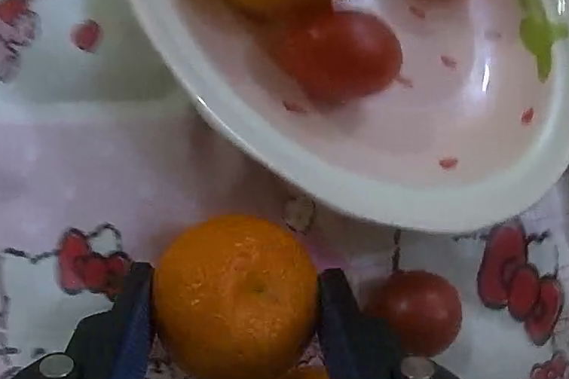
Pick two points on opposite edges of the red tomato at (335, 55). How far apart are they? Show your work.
Physical size ≈ 3.0 cm
Edge pixels: (318, 10), (354, 101)
Size in pixels = √((354 − 318)² + (101 − 10)²) = 98 px
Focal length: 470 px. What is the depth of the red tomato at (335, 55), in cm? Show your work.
Distance = focal length × physical size ÷ size in pixels = 470 × 3.0 ÷ 98 = 14.4 cm
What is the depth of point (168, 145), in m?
0.139
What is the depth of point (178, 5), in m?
0.132
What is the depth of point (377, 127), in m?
0.155
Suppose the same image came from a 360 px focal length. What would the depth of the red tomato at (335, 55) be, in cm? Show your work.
Distance = focal length × physical size ÷ size in pixels = 360 × 3.0 ÷ 98 = 11.0 cm
